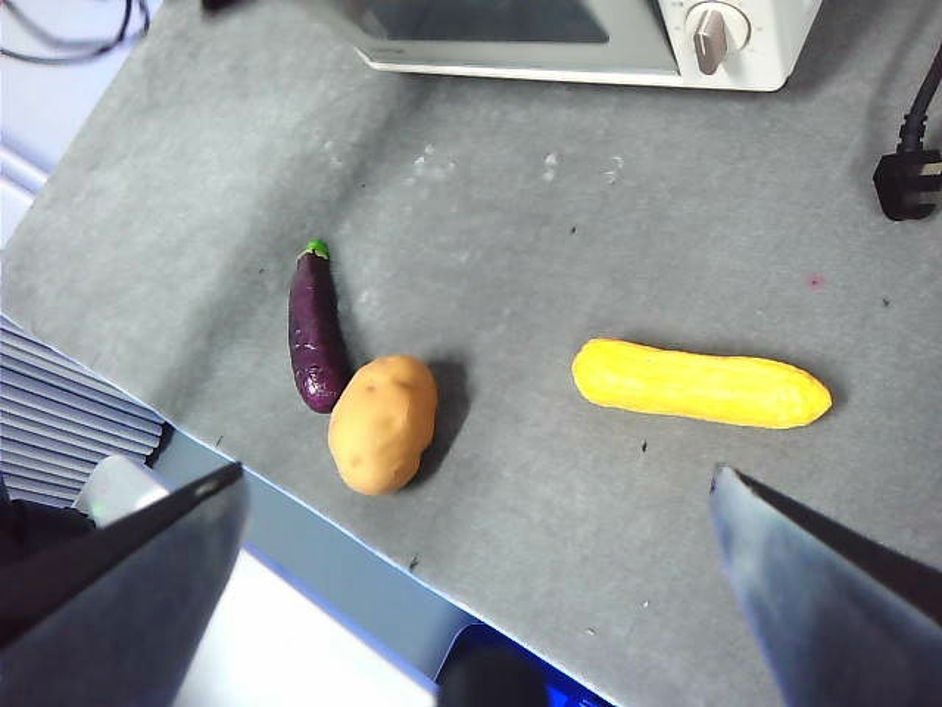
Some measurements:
How much does the wrist need to advance for the fingertips to be even with the potato seen at <384, 421>?
=> ~25.2cm
Which direction, left or right, aligns the end effector with the potato seen at <384, 421>?
=> left
